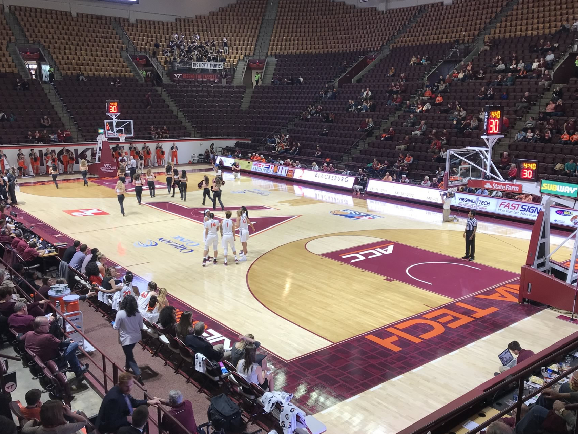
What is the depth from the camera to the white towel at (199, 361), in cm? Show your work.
Edges: (200, 353), (200, 372)
True span parallel to the image plane ≈ 28.3 cm
Span in the image = 372 - 353 = 19 px
Focal length ≈ 520 px
Depth = focal length × true span / span in the image = 520 × 28.3 / 19 = 774.5 cm
